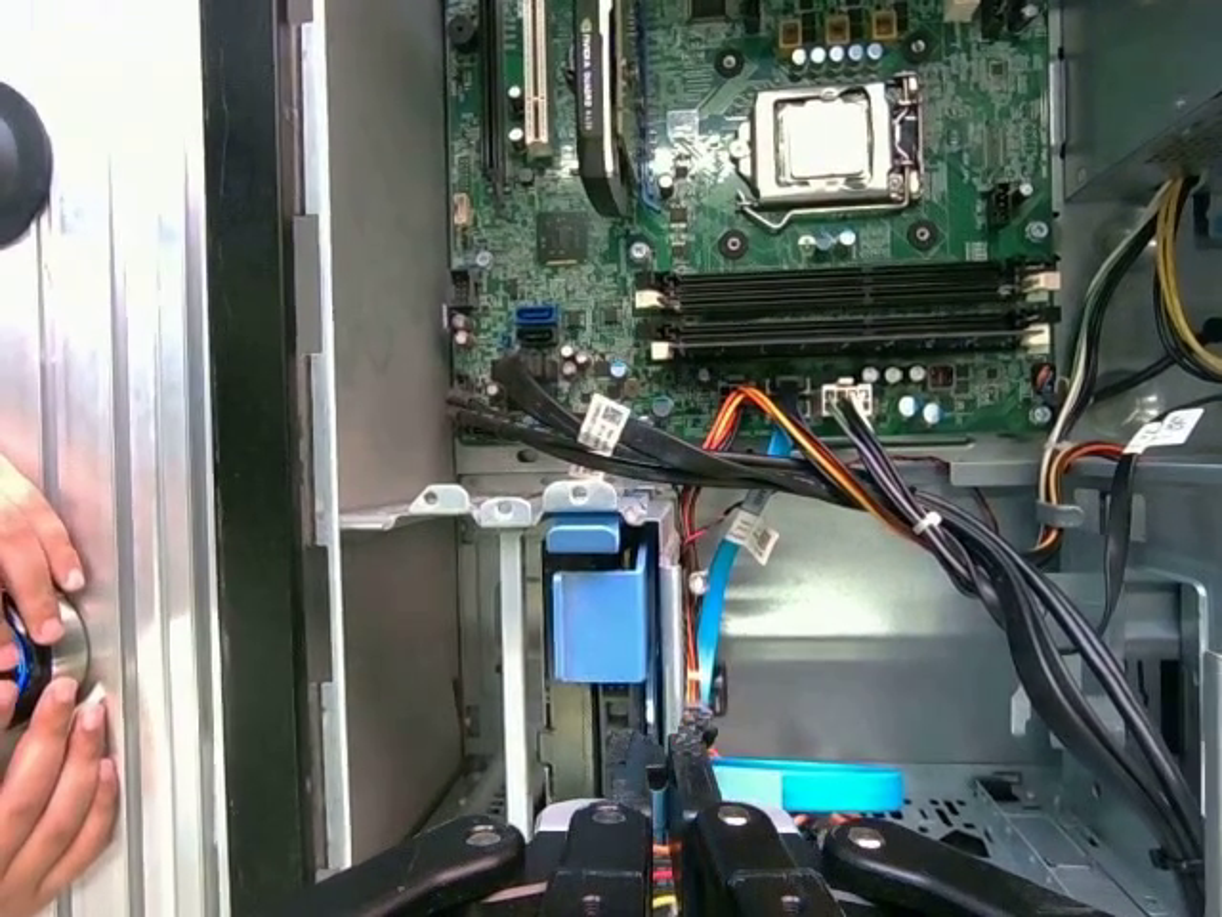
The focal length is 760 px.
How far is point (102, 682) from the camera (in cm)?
36.6
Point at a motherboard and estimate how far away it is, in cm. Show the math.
Location: (791, 199)
Opposite edges: (451, 219), (1053, 219)
Span in pixels = 1053 - 451 = 602 px
Real span ≈ 24.3 cm
Depth = focal length · real span / span in pixels = 760 · 24.3 / 602 = 30.7 cm
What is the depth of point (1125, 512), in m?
0.233
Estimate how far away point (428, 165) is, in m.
0.301
